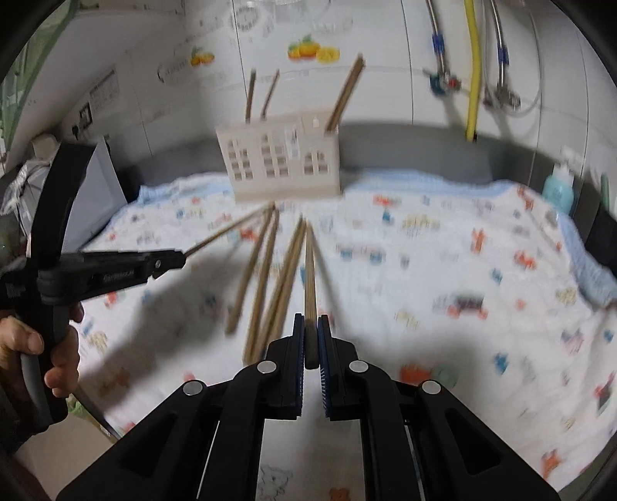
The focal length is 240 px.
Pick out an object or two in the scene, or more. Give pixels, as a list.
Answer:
- blue soap bottle [558, 189]

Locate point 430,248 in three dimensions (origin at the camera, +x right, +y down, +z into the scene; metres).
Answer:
(0.141, -0.016, 0.249)

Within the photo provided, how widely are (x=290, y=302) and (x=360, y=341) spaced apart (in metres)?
0.073

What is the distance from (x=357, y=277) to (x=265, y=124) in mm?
251

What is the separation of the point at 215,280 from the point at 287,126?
0.231m

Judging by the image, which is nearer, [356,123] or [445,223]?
[445,223]

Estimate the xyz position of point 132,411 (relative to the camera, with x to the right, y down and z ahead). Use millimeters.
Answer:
(-151, 128, 131)

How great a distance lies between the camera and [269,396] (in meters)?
0.068

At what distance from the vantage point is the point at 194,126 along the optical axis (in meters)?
0.448

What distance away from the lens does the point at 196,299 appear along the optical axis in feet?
0.764

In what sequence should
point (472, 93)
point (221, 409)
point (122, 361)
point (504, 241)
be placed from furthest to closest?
point (472, 93) → point (504, 241) → point (122, 361) → point (221, 409)

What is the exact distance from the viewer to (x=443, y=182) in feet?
1.292

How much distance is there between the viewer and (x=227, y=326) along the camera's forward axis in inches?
7.87

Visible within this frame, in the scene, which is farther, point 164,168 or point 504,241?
point 164,168

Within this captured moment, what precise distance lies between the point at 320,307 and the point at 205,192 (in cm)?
40.4

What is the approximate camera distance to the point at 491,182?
1.218ft

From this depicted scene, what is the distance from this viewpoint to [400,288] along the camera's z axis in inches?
8.32

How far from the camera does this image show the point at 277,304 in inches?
8.37
